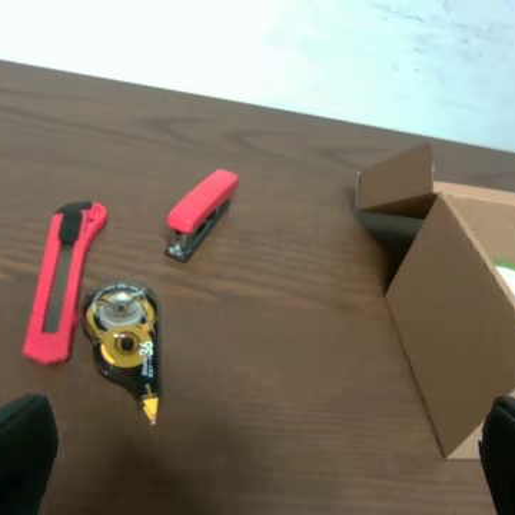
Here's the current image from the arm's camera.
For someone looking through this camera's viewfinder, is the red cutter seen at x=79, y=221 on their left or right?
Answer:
Left
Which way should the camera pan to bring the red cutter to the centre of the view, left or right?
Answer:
Left
